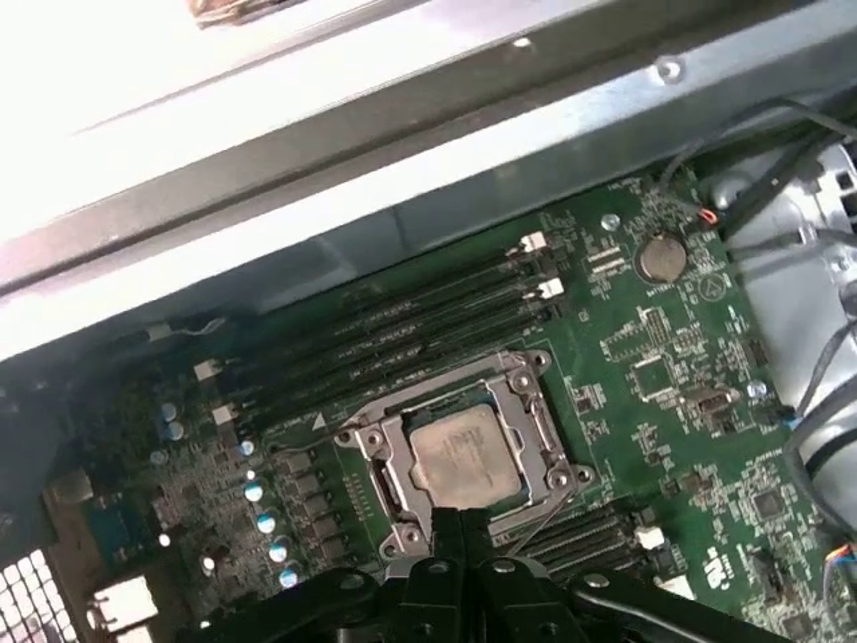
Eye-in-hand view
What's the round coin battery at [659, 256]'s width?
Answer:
Probably around 2.2cm.
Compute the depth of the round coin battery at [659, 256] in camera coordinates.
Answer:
Close to 23.2cm.
